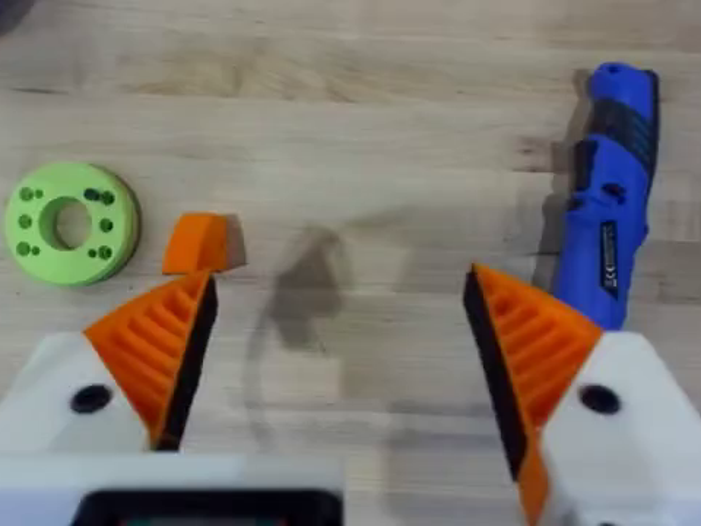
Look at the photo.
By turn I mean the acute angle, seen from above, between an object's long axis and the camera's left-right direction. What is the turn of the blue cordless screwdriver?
80°
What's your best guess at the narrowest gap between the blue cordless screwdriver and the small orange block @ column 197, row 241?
22cm
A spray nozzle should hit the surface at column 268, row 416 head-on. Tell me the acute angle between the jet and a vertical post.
0°
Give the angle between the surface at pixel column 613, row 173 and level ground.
17°
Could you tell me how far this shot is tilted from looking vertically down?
1°
